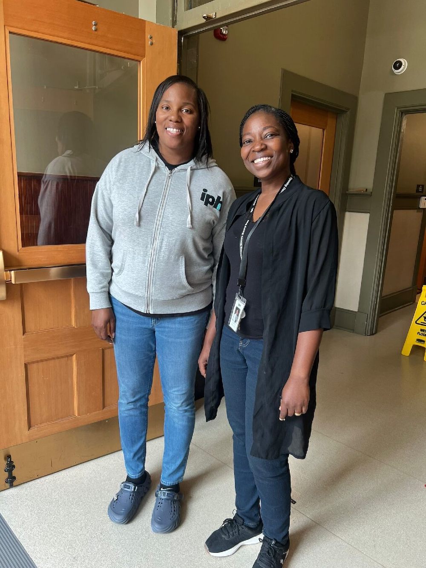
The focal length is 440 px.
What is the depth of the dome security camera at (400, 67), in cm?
360.5
